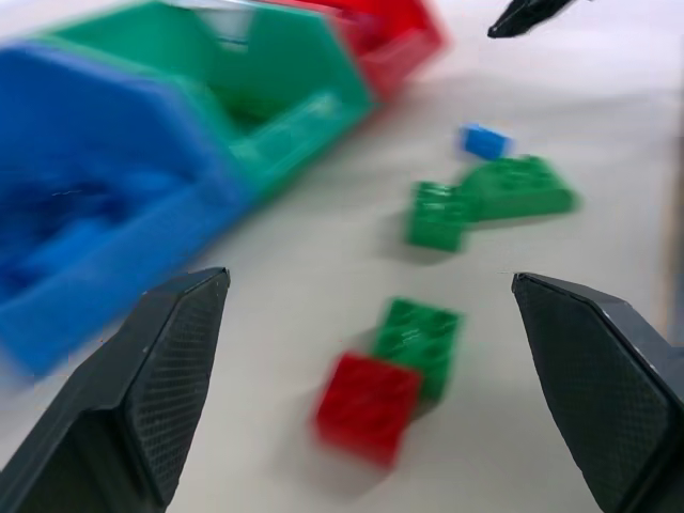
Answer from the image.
[request] Give me the depth of the spot at pixel (142, 434).
1. 11.9 centimeters
2. 6.0 centimeters
[reply] 2
[request] Who's farther from the camera here, the spot at pixel (352, 367) or the spot at pixel (134, 487)?
1. the spot at pixel (352, 367)
2. the spot at pixel (134, 487)
[reply] 1
[request] How far is the spot at pixel (310, 459) from where the picture was taken?
1. 15.8 centimeters
2. 23.3 centimeters
[reply] 1
[request] In terms of depth, which comes first from the camera: the spot at pixel (304, 477) or the spot at pixel (266, 129)?
1. the spot at pixel (304, 477)
2. the spot at pixel (266, 129)
[reply] 1
[request] what is distance of the spot at pixel (171, 177) to the camera
1. 2.2 centimeters
2. 9.9 centimeters
3. 4.7 centimeters
4. 21.0 centimeters
[reply] 4
[request] Estimate, in the real 3D scene, the distance from the spot at pixel (171, 177) to the spot at pixel (352, 367).
1. 24.1 centimeters
2. 13.1 centimeters
[reply] 2
